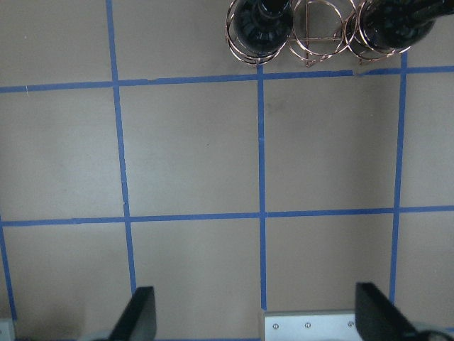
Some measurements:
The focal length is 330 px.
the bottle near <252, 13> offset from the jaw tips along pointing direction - 0.223 meters
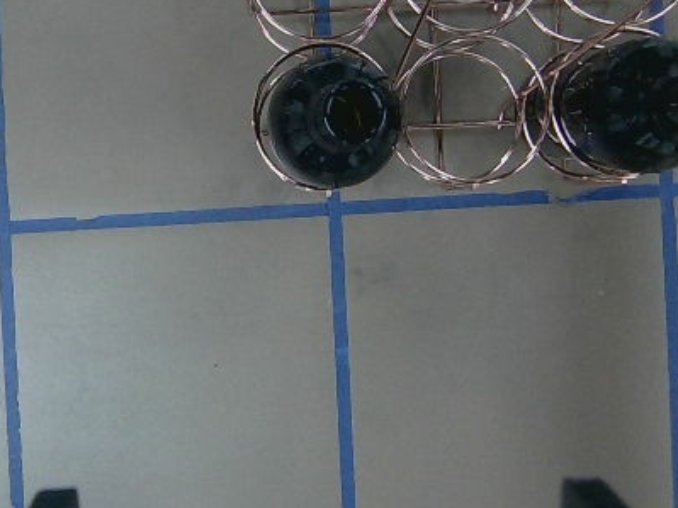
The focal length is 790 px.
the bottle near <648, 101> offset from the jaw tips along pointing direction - 0.243 meters
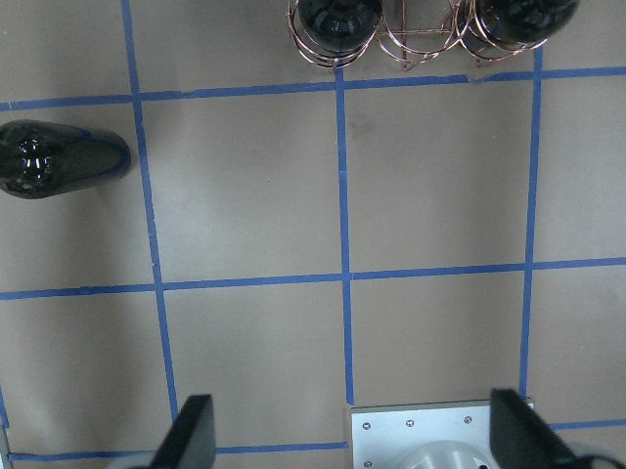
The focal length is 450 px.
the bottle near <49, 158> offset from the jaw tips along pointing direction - 0.248 meters
